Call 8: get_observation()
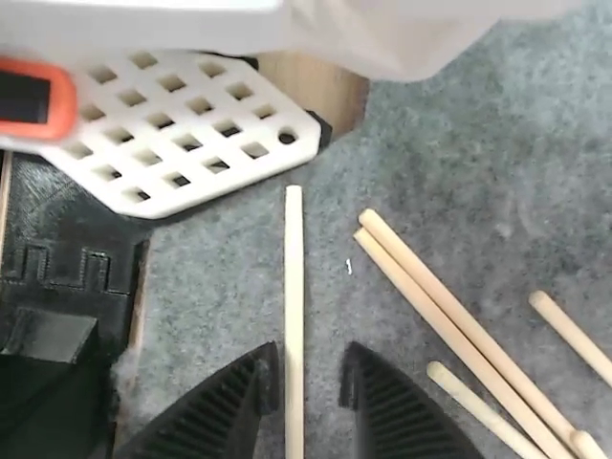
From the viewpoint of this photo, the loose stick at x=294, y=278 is 13.7 centimetres away.
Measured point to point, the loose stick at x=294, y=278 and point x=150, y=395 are 6.1 centimetres apart.
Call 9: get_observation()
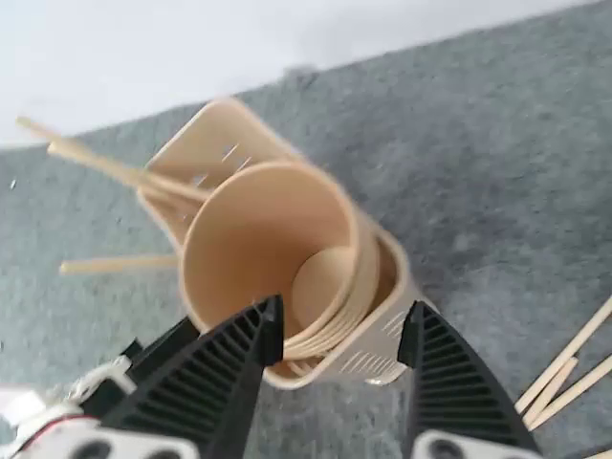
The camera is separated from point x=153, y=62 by 43.3 centimetres.
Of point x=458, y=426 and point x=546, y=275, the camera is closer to point x=458, y=426.
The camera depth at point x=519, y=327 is 28.5 centimetres.
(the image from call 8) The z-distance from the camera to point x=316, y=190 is 13.7 centimetres.
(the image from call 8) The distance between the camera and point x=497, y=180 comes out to 14.1 centimetres.
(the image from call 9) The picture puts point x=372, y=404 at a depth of 30.5 centimetres.
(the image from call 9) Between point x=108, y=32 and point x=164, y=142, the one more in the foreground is point x=108, y=32.
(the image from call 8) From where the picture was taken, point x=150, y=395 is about 14.2 centimetres away.
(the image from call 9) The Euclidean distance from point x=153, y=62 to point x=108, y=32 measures 4.7 centimetres.
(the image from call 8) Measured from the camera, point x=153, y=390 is 14.2 centimetres away.
